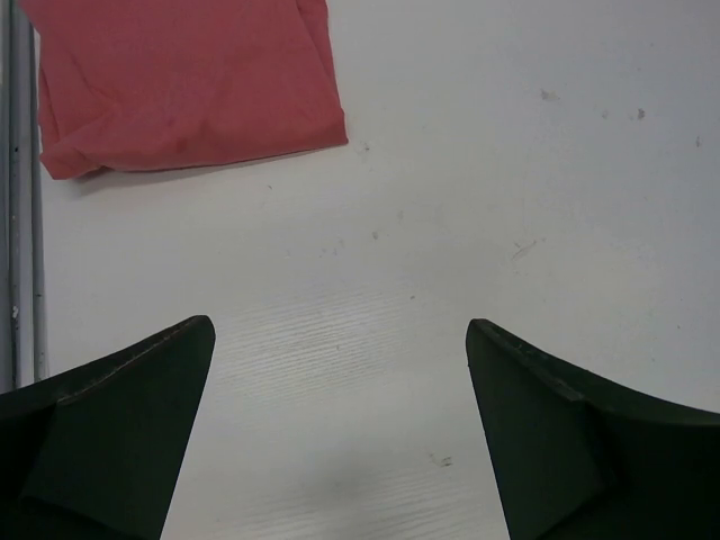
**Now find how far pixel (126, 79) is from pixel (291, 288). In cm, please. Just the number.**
23.9

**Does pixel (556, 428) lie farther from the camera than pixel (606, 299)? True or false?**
False

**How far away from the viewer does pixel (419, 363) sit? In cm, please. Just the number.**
35.3

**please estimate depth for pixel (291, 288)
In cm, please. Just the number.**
36.6

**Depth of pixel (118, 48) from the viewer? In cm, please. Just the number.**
39.0

